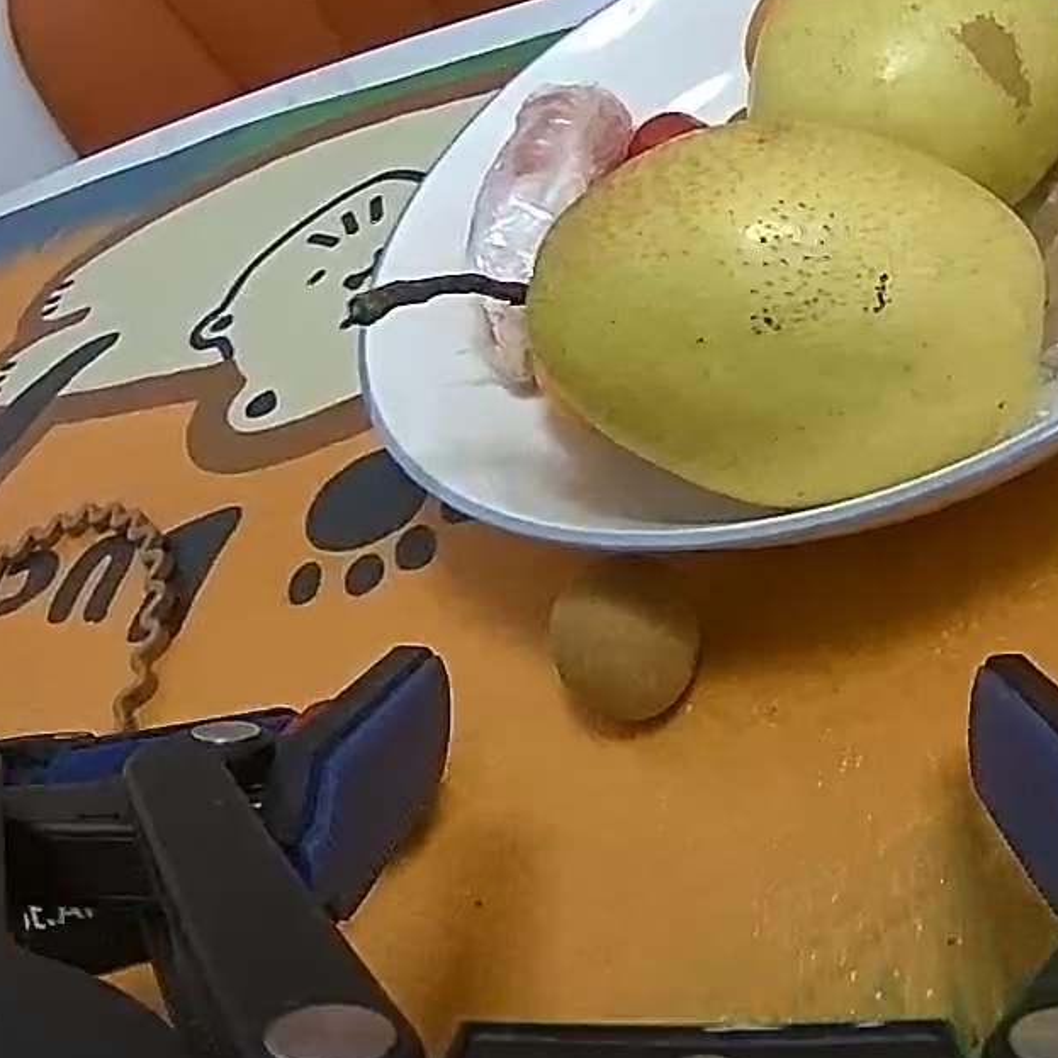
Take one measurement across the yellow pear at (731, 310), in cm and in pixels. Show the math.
Actual span ≈ 8.0 cm
Edge pixels: (529, 292), (1040, 339)
Span in pixels = √((1040 − 529)² + (339 − 292)²) = 513 px
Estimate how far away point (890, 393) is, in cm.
18.2
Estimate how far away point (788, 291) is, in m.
0.178
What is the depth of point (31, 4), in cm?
96.6
